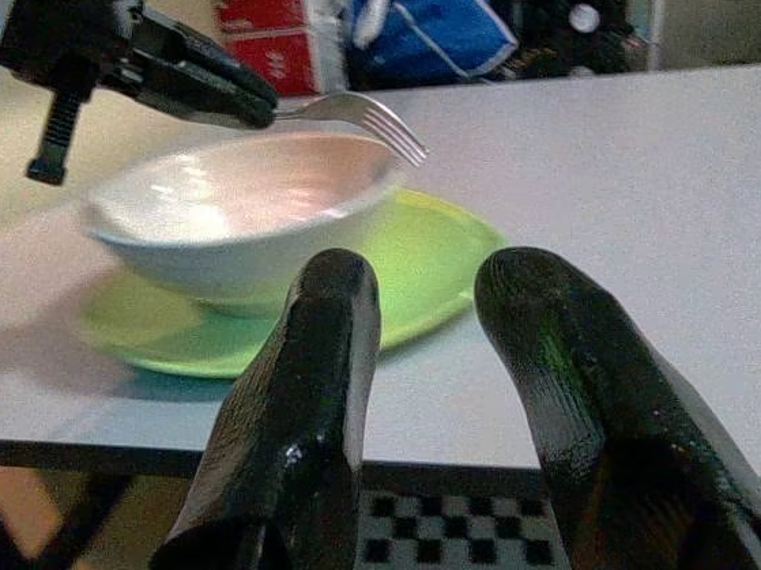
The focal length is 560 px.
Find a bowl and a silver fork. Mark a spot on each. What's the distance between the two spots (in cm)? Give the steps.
Bowl: pixel (219, 223), depth ~ 32.0 cm
Silver fork: pixel (400, 142), depth ~ 29.5 cm
Offset in the image plane ~ 11.3 cm
Depth offset = 32.0 - 29.5 = 2.5 cm
Distance = sqrt(offset in the image plane**2 + depth offset**2) = sqrt(11.3**2 + 2.5**2) = 11.6 cm
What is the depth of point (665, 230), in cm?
32.6
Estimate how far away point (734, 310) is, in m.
0.249
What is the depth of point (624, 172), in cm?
42.0
